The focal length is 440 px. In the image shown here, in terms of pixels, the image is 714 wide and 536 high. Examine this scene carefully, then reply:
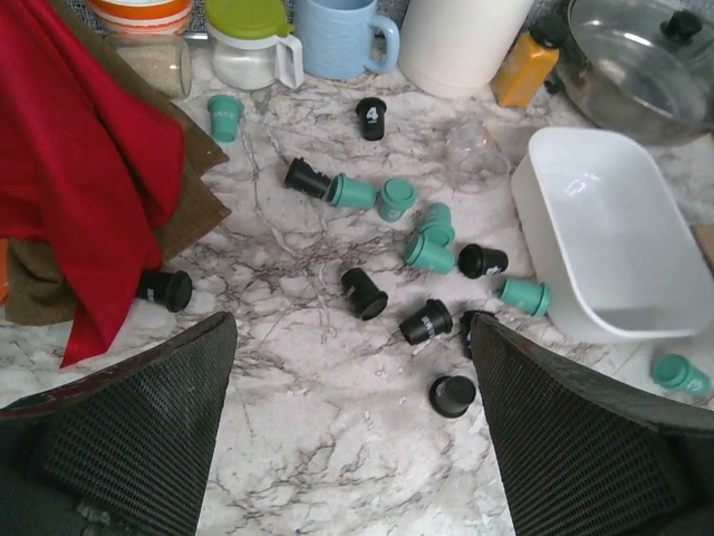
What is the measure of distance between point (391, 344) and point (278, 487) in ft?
0.502

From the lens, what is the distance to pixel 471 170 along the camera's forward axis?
1.698 feet

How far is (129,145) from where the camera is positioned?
0.354 meters

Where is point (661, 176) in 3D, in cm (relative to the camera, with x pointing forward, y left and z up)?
(47.6, -33.5, 10.2)

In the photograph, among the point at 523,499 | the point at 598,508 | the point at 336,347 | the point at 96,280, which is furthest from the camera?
the point at 336,347

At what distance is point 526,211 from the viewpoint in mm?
464

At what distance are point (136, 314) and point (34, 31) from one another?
216 mm

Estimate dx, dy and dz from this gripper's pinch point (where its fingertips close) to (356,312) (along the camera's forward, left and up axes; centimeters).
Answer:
(24.4, -0.6, -2.0)

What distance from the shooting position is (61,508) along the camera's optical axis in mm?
65

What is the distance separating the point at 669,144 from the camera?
57.2 centimetres

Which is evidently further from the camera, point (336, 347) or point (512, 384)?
point (336, 347)

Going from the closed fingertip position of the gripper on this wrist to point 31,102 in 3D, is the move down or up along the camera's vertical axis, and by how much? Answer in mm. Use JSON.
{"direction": "up", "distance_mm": 126}

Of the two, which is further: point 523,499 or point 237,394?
point 237,394

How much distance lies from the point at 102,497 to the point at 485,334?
0.105 meters

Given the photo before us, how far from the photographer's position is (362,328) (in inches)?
16.11

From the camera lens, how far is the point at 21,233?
347 millimetres

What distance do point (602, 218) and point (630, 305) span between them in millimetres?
113

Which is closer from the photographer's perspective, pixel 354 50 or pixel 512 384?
pixel 512 384

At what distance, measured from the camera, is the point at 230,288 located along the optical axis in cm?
40.2

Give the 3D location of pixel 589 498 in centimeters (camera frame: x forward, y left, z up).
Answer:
(7.6, -4.1, -4.0)

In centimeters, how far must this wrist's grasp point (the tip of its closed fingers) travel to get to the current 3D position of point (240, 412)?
24.7

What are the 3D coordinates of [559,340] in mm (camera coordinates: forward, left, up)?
(443, -207, -72)

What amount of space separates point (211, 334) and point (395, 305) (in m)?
0.314

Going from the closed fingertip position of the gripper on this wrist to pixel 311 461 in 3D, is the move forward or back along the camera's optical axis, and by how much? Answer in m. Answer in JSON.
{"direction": "forward", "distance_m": 0.201}

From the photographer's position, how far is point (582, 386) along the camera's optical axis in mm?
86

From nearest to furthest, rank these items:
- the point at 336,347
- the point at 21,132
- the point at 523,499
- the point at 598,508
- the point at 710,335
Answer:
the point at 598,508 → the point at 523,499 → the point at 21,132 → the point at 336,347 → the point at 710,335

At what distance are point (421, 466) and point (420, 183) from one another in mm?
296
